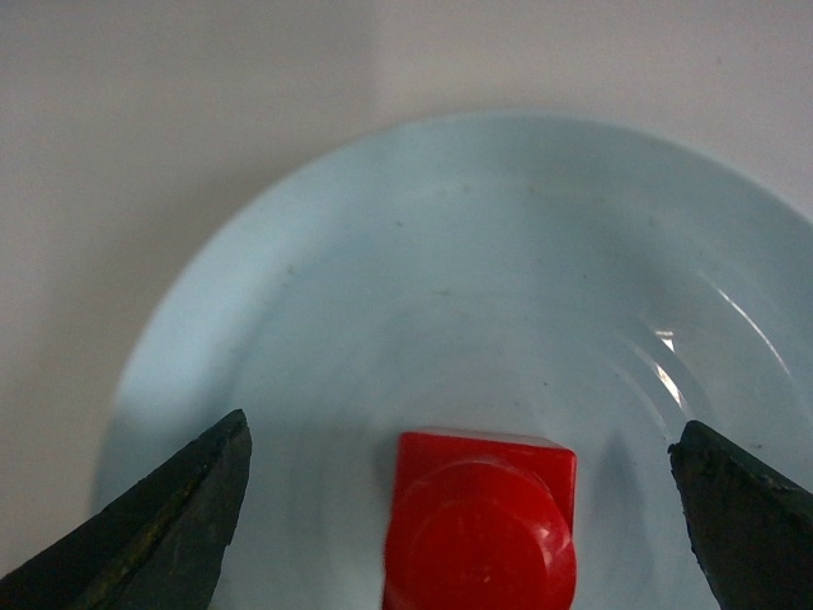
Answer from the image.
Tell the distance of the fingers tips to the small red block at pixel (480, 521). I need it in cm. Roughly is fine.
3
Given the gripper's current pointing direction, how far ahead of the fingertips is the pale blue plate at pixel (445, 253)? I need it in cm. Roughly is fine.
5
